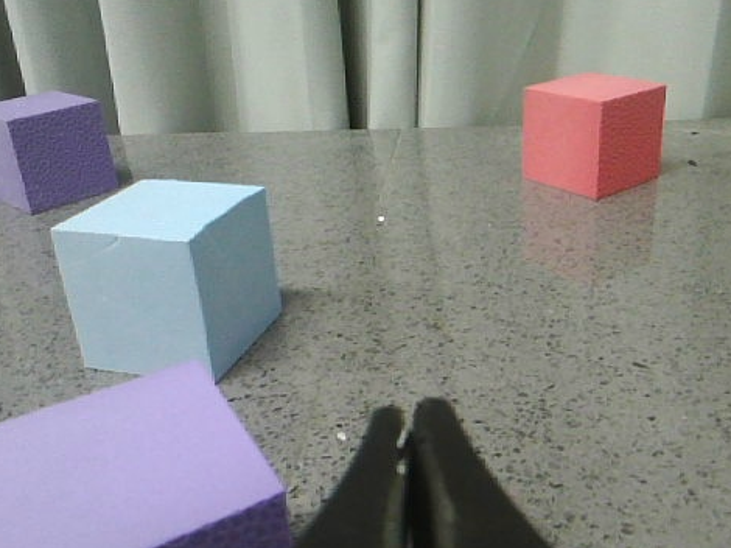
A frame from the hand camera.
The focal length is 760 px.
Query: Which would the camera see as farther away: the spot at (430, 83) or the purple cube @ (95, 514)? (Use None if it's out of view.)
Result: the spot at (430, 83)
